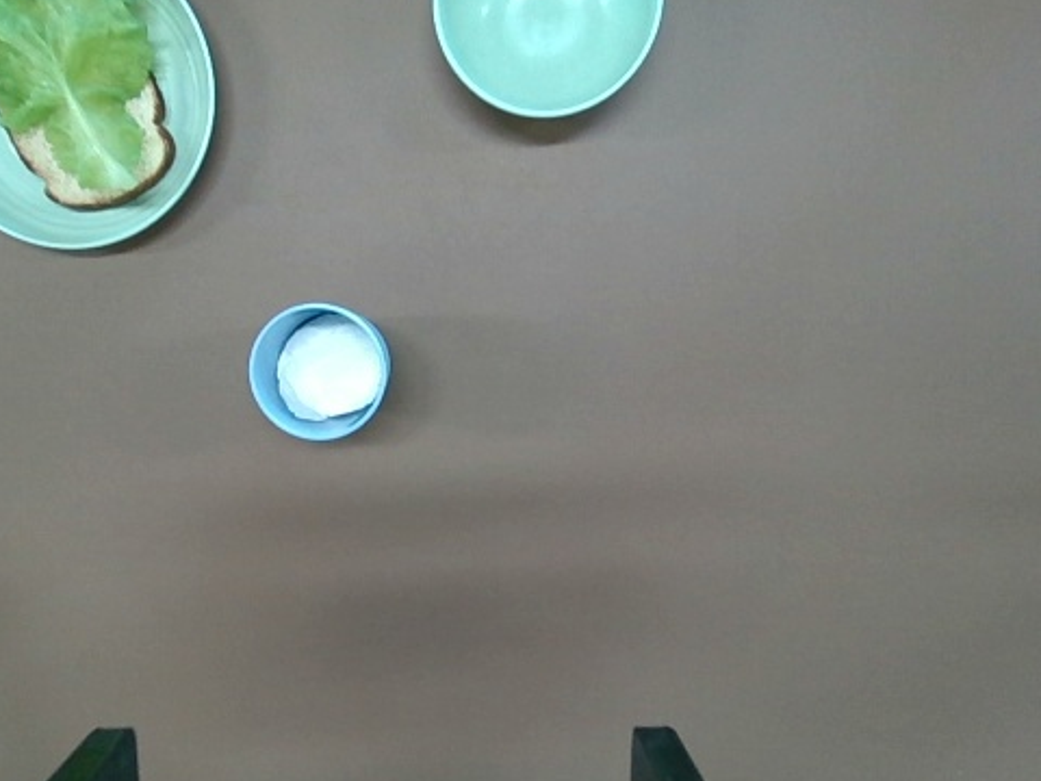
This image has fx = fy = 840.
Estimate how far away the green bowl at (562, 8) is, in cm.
50.1
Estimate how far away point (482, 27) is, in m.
0.528
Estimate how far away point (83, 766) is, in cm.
13.3
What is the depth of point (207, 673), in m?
0.623
